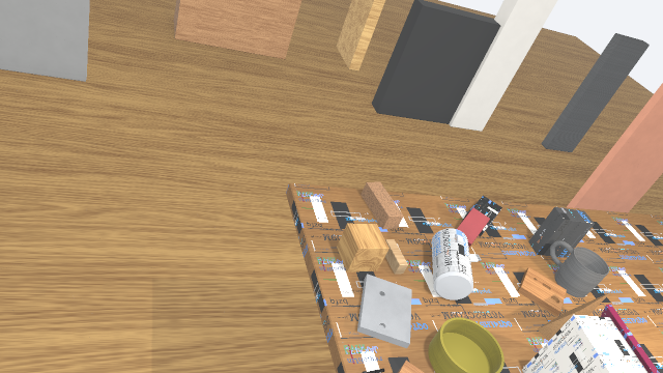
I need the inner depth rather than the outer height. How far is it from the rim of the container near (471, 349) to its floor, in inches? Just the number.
1.3

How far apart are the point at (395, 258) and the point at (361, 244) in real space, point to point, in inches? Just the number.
3.5

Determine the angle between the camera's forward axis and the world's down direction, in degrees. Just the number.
55

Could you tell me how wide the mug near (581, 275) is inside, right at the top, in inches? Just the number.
2.7

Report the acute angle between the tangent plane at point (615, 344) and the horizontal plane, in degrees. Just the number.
0

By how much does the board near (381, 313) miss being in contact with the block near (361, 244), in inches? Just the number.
0.6

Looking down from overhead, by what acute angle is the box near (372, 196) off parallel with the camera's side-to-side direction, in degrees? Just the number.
66

